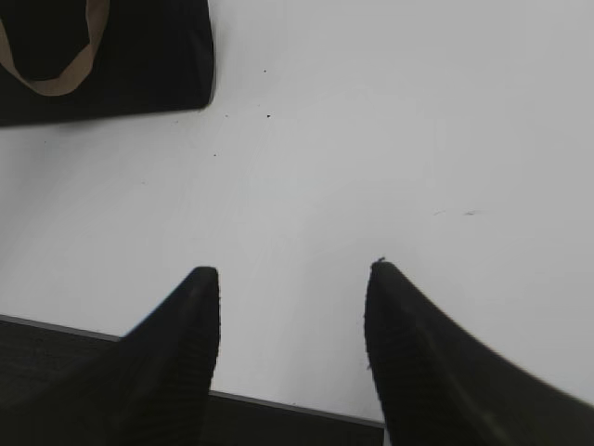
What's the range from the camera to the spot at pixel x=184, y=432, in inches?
3.4 inches
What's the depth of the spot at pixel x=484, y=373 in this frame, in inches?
2.8 inches
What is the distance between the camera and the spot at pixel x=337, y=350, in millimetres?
310 millimetres
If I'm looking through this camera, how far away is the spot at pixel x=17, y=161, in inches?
16.1 inches
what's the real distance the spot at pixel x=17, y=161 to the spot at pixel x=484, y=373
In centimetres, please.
44.4 centimetres
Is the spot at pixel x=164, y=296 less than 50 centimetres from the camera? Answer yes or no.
Yes
